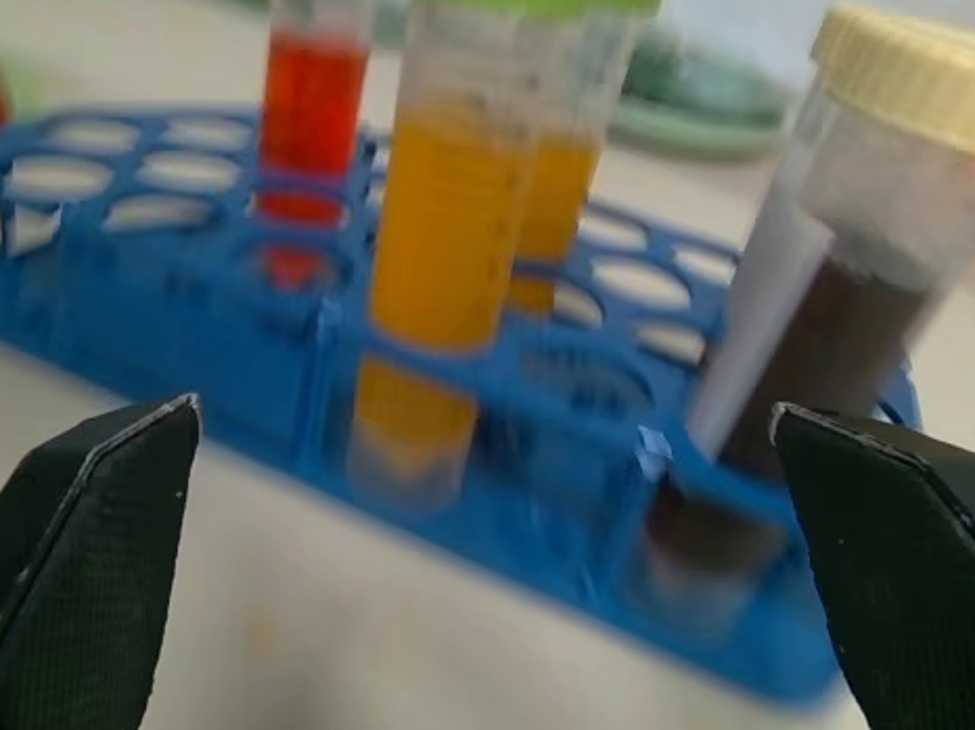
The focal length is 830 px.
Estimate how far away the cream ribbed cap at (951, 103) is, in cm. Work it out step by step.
True span ≈ 1.5 cm
Opposite edges: (939, 140), (972, 43)
Span in the image = √((972 - 939)² + (140 - 43)²) = 102 px
Depth = focal length · true span / span in the image = 830 · 1.5 / 102 = 12.2 cm
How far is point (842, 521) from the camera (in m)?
0.084
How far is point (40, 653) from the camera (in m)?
0.060
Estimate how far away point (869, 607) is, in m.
0.079
